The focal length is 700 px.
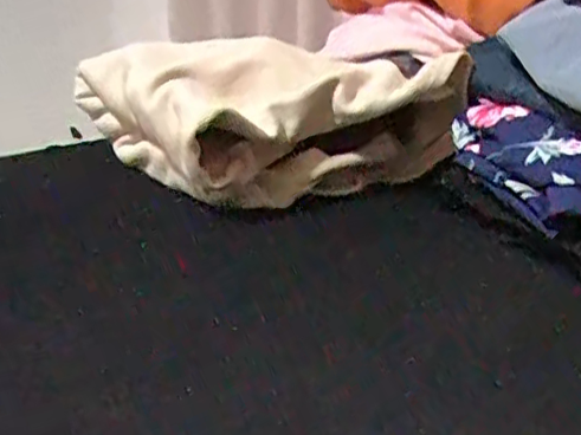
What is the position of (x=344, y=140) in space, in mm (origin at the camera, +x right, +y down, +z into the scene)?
(45, -64, 571)

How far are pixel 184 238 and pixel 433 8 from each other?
336mm

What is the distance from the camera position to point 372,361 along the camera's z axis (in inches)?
18.97

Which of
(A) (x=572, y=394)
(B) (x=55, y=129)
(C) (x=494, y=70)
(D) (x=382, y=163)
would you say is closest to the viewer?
(A) (x=572, y=394)

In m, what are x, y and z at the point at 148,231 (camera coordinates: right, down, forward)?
(-0.111, 0.011, 0.549)

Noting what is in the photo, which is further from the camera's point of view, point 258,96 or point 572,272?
point 258,96

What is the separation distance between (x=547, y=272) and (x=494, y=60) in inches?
7.42

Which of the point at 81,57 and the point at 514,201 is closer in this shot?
the point at 514,201

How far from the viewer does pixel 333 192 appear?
0.584m

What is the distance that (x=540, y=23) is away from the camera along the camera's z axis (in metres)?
0.534

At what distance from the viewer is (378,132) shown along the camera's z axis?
58.9 cm

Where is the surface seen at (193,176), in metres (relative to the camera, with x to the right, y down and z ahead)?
(-0.070, -0.029, 0.506)

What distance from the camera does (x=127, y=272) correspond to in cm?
56.0

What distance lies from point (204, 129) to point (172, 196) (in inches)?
3.63

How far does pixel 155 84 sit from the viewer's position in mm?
541

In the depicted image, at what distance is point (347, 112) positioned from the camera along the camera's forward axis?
1.790ft

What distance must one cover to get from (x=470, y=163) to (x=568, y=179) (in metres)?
0.084

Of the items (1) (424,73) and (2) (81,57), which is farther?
(2) (81,57)

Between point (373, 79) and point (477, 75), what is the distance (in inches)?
3.27

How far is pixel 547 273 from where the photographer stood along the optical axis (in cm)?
43.5

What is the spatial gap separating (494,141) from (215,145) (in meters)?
0.198

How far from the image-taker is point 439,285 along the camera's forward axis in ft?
1.575

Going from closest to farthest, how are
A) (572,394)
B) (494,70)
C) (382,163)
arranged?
1. (572,394)
2. (494,70)
3. (382,163)
